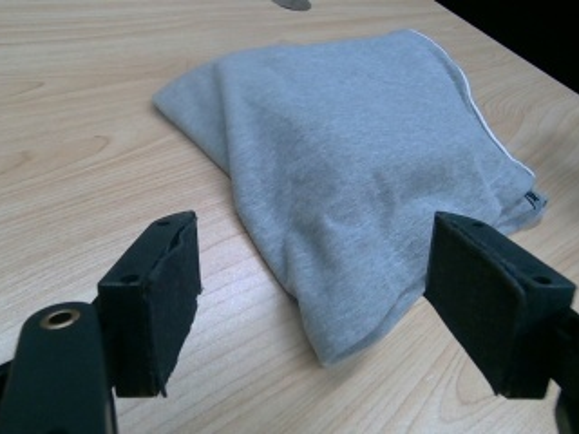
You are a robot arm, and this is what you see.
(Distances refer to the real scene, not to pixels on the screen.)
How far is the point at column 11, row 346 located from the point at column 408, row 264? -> 7.4 inches.
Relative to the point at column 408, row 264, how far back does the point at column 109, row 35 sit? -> 3.3 inches.
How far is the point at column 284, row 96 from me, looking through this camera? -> 9.4 inches.
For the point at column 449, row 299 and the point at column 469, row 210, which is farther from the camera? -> The point at column 469, row 210.
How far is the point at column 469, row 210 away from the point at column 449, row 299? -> 6.8 inches.
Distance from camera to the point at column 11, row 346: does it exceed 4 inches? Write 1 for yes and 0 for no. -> 1
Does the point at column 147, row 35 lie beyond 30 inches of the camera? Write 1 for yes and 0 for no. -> 0
